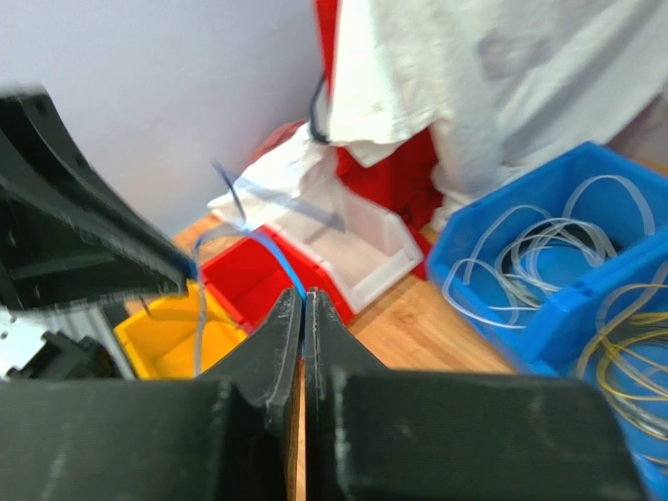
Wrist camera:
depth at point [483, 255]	571 mm
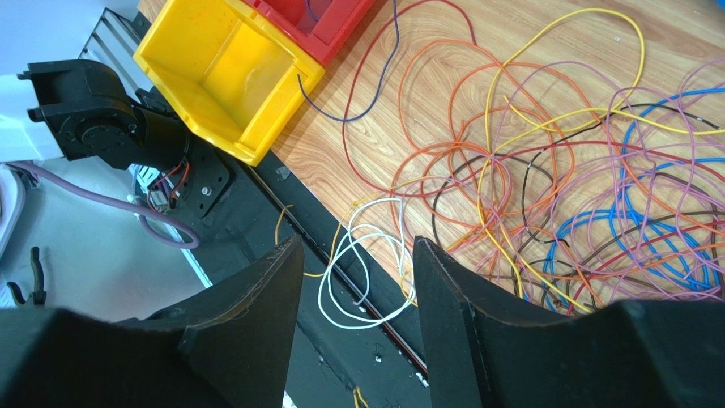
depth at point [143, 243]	471 mm
